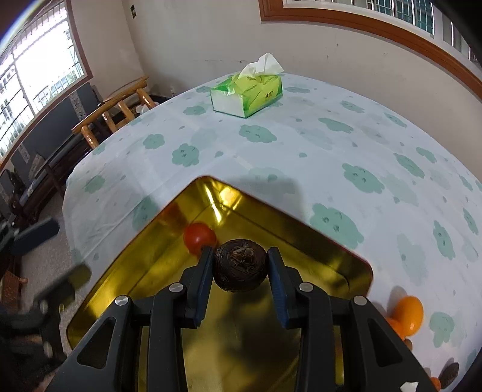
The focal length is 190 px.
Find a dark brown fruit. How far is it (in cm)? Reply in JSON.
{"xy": [240, 268], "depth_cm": 10.5}
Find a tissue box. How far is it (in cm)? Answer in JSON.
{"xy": [243, 96], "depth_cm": 28.8}
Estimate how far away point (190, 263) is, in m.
0.173
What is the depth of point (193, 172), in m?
0.249
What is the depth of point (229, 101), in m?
0.311
